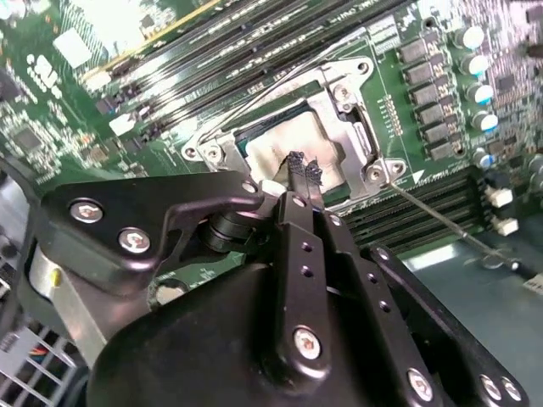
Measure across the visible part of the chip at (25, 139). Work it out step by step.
Real size ~ 1.0 cm
Opposite edges: (19, 132), (33, 148)
Size in pixels = sqrt((33 - 19)**2 + (148 - 132)**2) = 21 px
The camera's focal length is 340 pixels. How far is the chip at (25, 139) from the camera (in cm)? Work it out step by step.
Distance = focal length * real size / size in pixels = 340 * 1.0 / 21 = 16.2 cm
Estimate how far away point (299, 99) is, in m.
0.15
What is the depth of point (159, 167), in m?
0.18
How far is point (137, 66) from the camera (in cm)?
15.2
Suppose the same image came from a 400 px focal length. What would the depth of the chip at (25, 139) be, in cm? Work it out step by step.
Distance = focal length * real size / size in pixels = 400 * 1.0 / 21 = 19.0 cm
